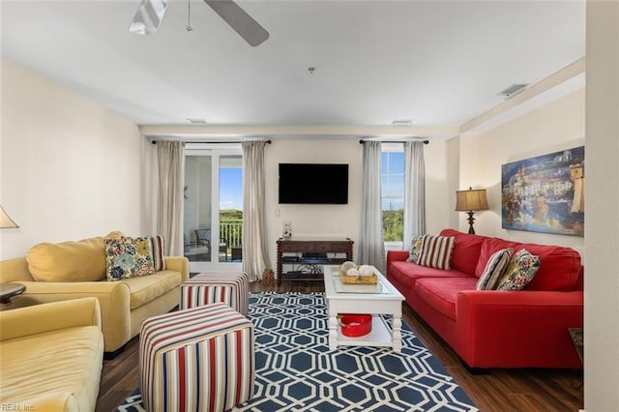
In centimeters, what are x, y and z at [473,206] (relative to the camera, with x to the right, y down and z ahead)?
(219, 1, 396)

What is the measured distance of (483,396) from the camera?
190 centimetres

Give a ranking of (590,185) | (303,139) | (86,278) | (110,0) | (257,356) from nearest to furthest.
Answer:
(590,185) → (110,0) → (257,356) → (86,278) → (303,139)

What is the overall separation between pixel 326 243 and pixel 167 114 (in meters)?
2.85

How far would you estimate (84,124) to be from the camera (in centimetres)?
344

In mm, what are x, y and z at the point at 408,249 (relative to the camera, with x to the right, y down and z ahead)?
(1620, 703, 4852)

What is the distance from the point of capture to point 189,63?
2574 mm

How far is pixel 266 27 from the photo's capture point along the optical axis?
2.06m

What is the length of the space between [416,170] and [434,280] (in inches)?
89.6

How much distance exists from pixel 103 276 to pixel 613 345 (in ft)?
12.6

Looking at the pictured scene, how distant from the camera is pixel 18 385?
127cm

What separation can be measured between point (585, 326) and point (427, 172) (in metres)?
3.77

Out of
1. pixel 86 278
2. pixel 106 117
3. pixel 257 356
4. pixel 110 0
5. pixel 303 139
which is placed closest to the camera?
pixel 110 0

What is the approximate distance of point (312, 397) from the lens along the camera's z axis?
73.0 inches

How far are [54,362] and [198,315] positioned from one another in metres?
0.72

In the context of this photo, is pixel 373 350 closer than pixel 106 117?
Yes

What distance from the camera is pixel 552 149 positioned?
3.04 metres

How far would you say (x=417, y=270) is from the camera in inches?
137

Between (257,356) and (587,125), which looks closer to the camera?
(587,125)

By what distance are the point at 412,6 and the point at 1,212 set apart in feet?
9.84

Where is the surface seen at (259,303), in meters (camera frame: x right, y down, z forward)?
(-0.62, 1.20, 3.67)

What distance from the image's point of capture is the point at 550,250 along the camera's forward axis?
92.1 inches

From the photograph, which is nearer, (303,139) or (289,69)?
(289,69)
